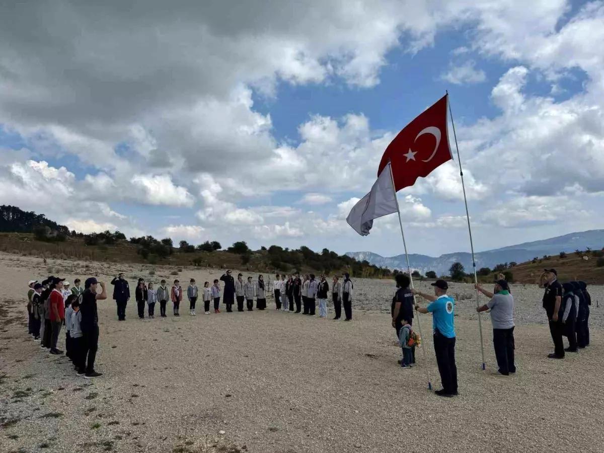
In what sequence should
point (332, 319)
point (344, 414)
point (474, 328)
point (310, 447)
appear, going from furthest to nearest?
point (332, 319)
point (474, 328)
point (344, 414)
point (310, 447)

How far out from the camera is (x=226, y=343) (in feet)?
37.8

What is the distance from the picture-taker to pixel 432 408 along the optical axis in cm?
627

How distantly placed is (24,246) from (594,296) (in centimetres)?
5683

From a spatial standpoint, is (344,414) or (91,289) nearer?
(344,414)

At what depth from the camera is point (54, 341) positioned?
1030cm

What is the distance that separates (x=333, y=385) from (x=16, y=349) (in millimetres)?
8837

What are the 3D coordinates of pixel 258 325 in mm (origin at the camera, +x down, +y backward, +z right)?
(3570, -14930, -1572)

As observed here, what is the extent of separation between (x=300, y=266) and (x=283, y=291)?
38888 mm

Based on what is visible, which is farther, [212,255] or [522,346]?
[212,255]

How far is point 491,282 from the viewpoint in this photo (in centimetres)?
4178

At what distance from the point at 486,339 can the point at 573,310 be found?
9.54 ft

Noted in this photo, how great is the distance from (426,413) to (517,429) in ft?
3.87

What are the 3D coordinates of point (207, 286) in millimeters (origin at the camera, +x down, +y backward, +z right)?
(2686, -18625, -4250)

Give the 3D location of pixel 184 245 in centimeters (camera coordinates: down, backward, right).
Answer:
(345, -7362, -2092)

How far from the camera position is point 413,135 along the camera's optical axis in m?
8.64

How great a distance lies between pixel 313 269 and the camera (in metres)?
59.0

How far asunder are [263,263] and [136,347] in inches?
1828

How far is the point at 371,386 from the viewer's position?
7.41 meters

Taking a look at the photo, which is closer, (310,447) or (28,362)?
(310,447)

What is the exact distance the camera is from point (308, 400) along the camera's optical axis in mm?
6684

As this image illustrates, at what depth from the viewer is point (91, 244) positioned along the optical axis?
212 ft

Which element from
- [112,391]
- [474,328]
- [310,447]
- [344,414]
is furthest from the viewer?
[474,328]
